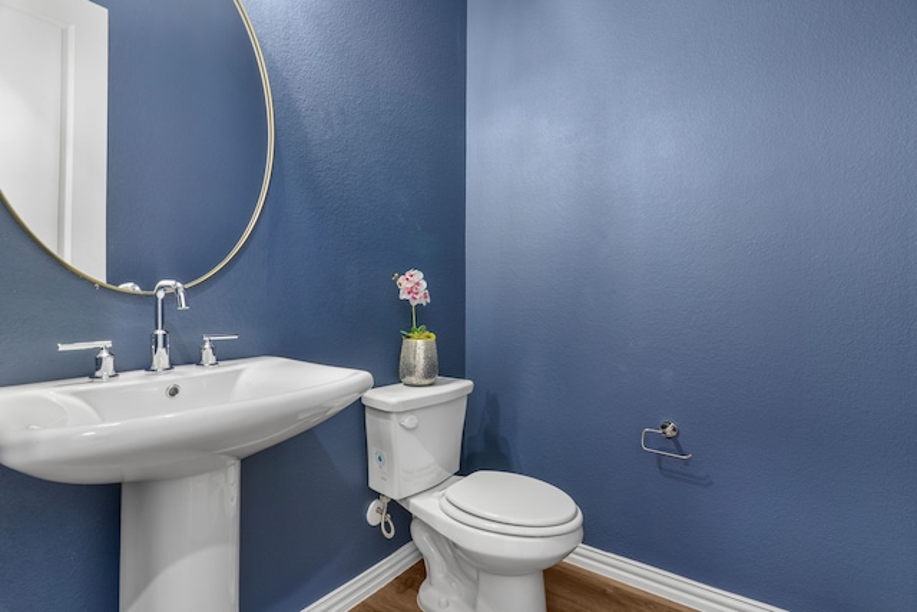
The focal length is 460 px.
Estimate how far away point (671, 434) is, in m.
1.574
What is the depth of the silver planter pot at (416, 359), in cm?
162.0
